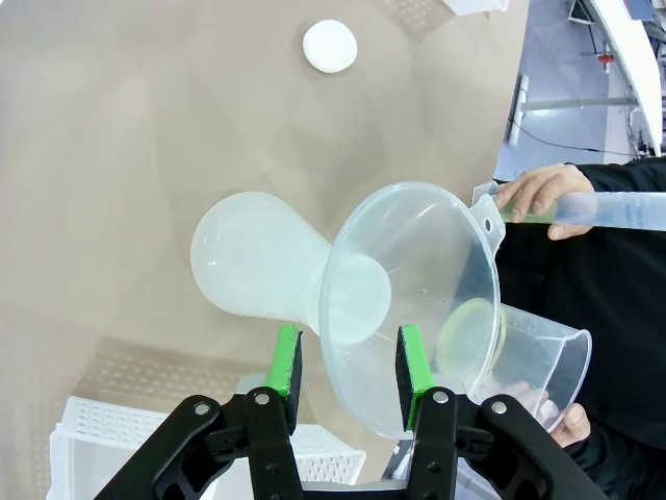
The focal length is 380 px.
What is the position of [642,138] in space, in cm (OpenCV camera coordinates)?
(403.5, -156.4, 354.8)

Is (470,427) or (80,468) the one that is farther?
(80,468)

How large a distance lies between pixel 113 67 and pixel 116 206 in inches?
4.51

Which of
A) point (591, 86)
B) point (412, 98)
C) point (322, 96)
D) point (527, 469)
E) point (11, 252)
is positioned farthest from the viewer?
point (591, 86)

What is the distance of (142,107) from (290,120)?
5.23 inches

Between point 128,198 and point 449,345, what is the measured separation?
0.827 ft

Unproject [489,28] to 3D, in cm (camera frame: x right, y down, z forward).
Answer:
(22.9, -33.9, 45.1)

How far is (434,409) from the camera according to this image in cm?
9.6

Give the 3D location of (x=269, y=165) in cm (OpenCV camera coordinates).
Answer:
(-5.8, -8.1, 32.0)

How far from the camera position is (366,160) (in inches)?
14.66

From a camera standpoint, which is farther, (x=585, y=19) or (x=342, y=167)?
(x=585, y=19)

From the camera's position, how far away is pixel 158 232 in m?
0.279

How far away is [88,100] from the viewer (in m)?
0.231

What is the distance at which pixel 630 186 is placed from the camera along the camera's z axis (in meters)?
0.382

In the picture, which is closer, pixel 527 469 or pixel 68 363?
pixel 527 469

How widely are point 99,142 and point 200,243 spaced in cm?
12.0

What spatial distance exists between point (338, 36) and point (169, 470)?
1.206 ft

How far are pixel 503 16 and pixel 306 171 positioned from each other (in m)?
0.441

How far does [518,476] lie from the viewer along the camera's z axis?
0.258 feet

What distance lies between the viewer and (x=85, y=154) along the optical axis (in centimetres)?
23.8

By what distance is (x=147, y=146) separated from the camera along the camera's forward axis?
0.864 feet

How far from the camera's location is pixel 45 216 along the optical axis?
227 mm

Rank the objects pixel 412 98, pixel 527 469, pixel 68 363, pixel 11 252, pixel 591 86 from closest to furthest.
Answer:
pixel 527 469 < pixel 11 252 < pixel 68 363 < pixel 412 98 < pixel 591 86
